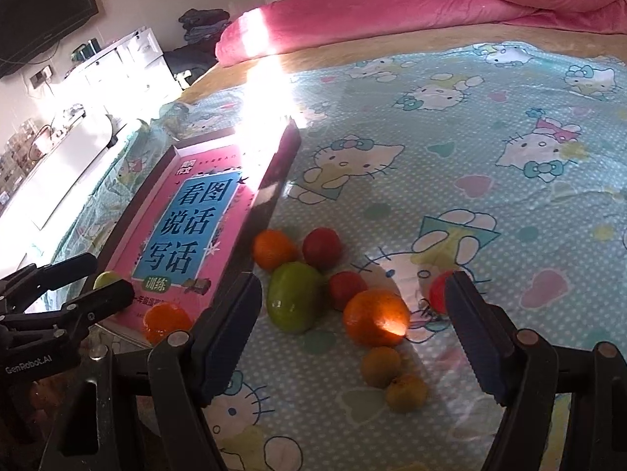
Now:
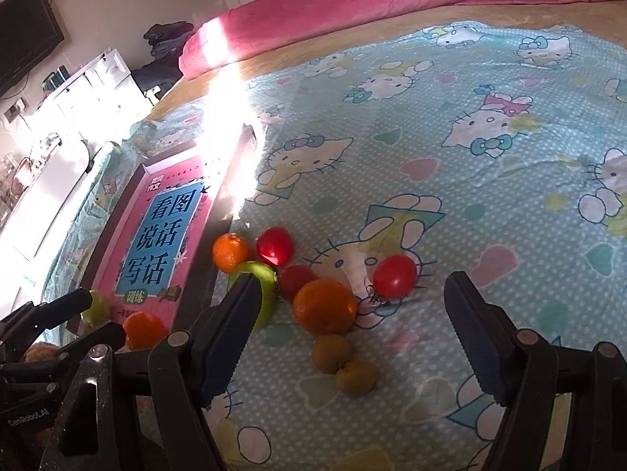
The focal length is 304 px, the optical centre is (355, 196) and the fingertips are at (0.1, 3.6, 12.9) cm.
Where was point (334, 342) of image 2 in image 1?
[386, 355]
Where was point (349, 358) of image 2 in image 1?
[398, 372]
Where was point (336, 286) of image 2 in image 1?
[393, 297]
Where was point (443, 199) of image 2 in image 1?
[498, 218]
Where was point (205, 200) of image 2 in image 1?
[243, 191]
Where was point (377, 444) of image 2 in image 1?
[420, 460]
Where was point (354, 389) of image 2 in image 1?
[402, 404]
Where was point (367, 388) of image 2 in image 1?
[417, 404]
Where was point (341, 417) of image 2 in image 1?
[386, 432]
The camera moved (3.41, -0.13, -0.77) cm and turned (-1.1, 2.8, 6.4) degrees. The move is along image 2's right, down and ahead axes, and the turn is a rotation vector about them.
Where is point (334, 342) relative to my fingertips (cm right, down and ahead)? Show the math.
Same point in image 1: (386, 355)
Lens distortion: too large to triangulate
Depth by eye ~ 17.1 cm
Right of the camera ~ -1.2 cm
Down from the camera ~ 9.0 cm
Offset = (right, down, depth) - fingertips = (-1.2, 9.0, 17.1) - (0.1, 3.6, 12.9) = (-1.3, 5.4, 4.2) cm
Is that point where the fingertips would close? no
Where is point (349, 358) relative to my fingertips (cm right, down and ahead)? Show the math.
Same point in image 1: (398, 372)
Lens distortion: too large to triangulate
Depth by eye ~ 16.8 cm
Right of the camera ~ -0.3 cm
Down from the camera ~ 10.0 cm
Offset = (right, down, depth) - fingertips = (-0.3, 10.0, 16.8) - (0.1, 3.6, 12.9) = (-0.4, 6.4, 3.9) cm
Is that point where the fingertips would close? no
